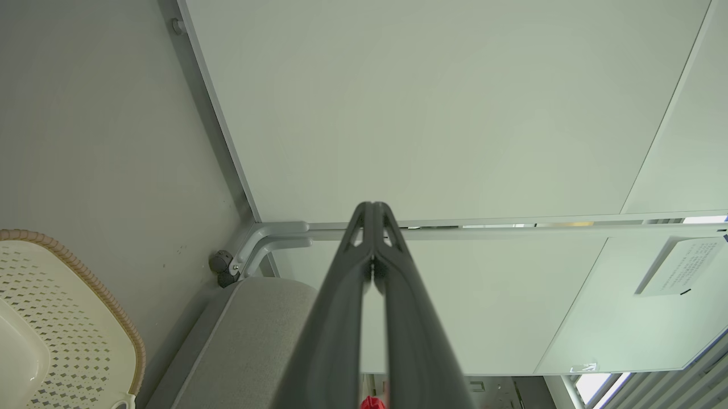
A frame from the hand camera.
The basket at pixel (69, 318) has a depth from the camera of 35.4 cm.
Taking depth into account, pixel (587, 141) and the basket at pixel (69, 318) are 108.9 cm apart.
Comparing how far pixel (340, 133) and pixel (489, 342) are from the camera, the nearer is pixel (340, 133).
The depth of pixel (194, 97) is 73.9 cm.
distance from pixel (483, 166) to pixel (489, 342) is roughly 93.6 cm
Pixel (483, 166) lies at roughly 77.4 cm from the camera.
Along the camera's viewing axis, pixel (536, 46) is 60.0 cm out.
